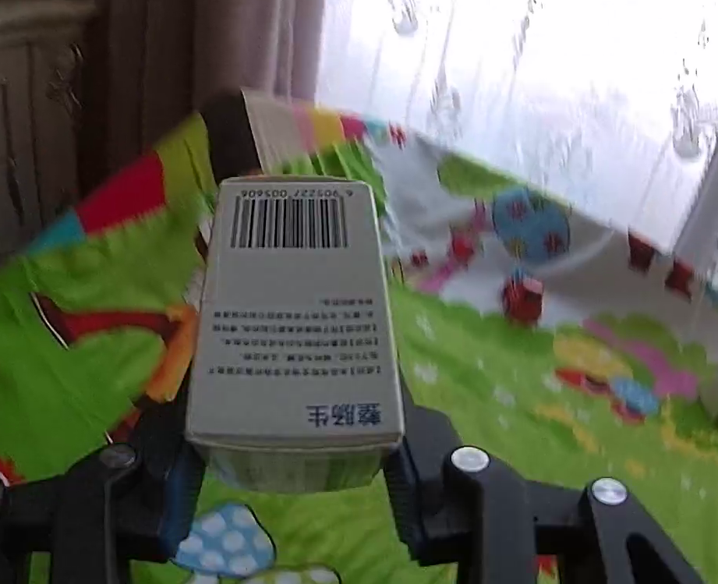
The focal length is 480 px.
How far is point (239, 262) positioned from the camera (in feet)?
0.342

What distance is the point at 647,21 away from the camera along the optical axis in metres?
0.413

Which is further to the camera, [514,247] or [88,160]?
[88,160]

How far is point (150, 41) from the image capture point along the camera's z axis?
0.475m

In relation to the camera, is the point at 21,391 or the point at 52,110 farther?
the point at 52,110

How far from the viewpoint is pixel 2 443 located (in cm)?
18.9

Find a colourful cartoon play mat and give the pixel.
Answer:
(524, 458)

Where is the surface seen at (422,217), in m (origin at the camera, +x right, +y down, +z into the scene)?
(0.068, -0.076, 0.496)

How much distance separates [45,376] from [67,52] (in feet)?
1.506

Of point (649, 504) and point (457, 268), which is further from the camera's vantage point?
point (457, 268)

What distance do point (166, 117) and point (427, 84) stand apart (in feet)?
1.168

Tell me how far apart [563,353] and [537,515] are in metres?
0.360

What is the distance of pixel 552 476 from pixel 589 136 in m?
0.428

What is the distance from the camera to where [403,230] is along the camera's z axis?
0.482 metres

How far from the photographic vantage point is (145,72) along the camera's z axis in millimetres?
499

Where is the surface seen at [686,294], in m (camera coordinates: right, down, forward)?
(0.369, 0.013, 0.448)

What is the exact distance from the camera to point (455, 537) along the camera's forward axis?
0.072 metres

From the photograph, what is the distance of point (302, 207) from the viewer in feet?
0.376
